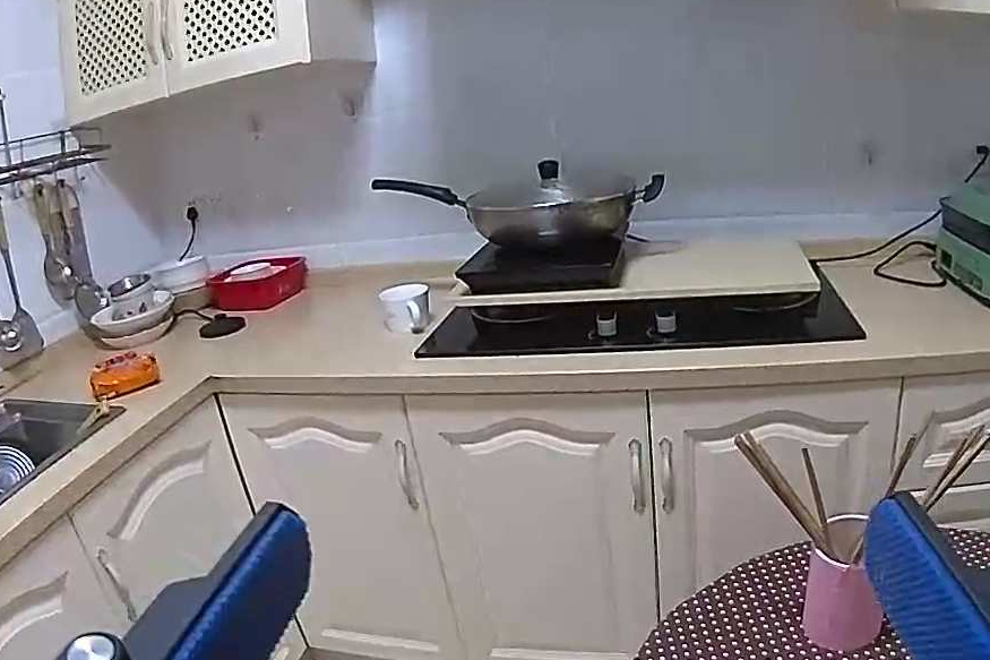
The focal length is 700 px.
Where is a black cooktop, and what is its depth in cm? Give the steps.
Position in the image: (585, 326)
Edge pixels: (436, 326), (844, 303)
Apparent span = √((844 - 436)² + (326 - 303)²) = 409 px
Actual span ≈ 73.9 cm
Distance from the camera = focal length × actual span / apparent span = 700 × 73.9 / 409 = 126.5 cm
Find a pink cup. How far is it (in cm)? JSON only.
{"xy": [843, 617], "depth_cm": 54.7}
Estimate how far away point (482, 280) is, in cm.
115.9
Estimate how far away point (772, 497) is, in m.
1.078
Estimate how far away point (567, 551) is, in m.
1.160
